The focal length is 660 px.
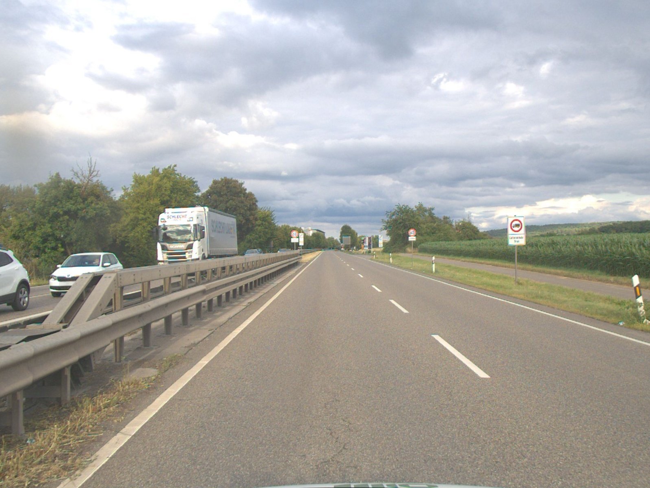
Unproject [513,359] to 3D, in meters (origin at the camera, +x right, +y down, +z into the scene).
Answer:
(2.62, 1.53, 9.00)

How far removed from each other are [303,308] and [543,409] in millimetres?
10341

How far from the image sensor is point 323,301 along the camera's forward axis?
18261 millimetres

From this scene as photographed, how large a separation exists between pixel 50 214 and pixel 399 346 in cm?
4035

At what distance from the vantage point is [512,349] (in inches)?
395

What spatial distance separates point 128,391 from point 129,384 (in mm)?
169

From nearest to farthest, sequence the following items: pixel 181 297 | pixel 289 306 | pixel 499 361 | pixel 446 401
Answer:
pixel 446 401
pixel 499 361
pixel 181 297
pixel 289 306

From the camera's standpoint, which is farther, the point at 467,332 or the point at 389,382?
the point at 467,332

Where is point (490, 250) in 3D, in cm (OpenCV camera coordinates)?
(1537, 57, 6039)

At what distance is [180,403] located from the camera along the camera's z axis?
21.5ft

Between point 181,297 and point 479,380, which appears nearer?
point 479,380

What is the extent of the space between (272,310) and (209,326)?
128 inches

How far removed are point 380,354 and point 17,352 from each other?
5.47m

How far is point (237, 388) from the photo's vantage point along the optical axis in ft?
23.3

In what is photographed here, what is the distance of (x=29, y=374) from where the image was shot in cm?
512

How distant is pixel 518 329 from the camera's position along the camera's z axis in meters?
12.4

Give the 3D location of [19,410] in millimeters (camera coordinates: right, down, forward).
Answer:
(-2387, 1242, 5233)

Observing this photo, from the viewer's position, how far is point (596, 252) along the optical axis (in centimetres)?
3621

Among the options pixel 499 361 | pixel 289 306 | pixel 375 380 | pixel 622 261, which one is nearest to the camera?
pixel 375 380

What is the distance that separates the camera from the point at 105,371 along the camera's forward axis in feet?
26.1

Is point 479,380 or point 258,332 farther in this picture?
point 258,332

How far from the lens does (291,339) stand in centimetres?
1084

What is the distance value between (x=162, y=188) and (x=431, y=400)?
65039 mm
